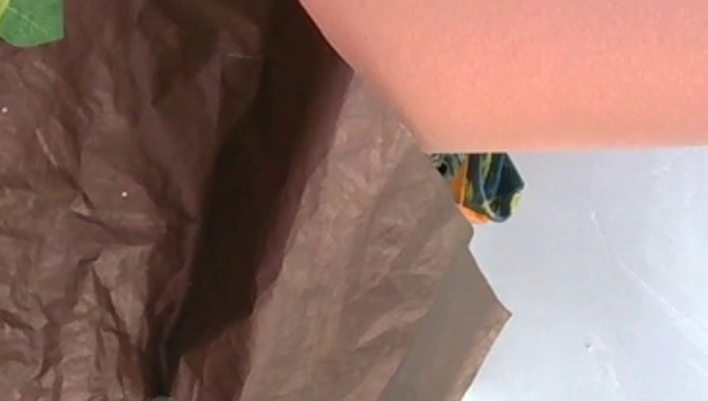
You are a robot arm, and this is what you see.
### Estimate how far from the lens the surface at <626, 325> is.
about 82.8 cm

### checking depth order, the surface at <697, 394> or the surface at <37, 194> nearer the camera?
the surface at <37, 194>

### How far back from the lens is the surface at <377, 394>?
about 41.8 cm

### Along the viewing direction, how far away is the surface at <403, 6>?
about 36.2 cm

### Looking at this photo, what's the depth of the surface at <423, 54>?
about 36.2 cm

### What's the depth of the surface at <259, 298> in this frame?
about 35.5 cm

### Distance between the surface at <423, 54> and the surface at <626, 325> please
about 55.2 cm

